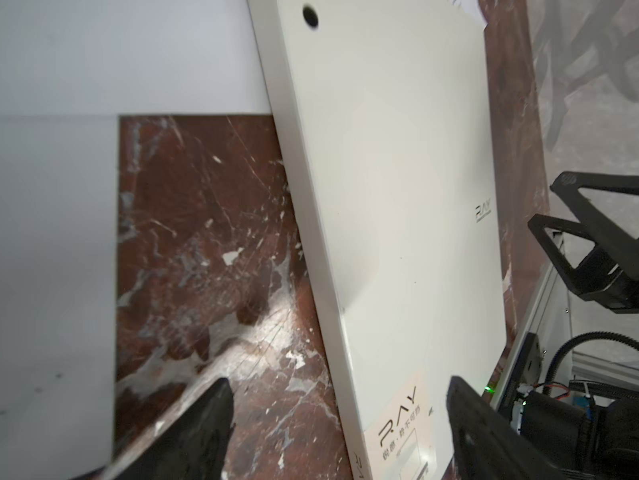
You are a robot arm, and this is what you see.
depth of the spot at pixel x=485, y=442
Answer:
The camera is 6.7 cm from the spot at pixel x=485, y=442.
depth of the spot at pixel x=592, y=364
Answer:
The camera is 51.9 cm from the spot at pixel x=592, y=364.
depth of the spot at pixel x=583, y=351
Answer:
The camera is 53.1 cm from the spot at pixel x=583, y=351.
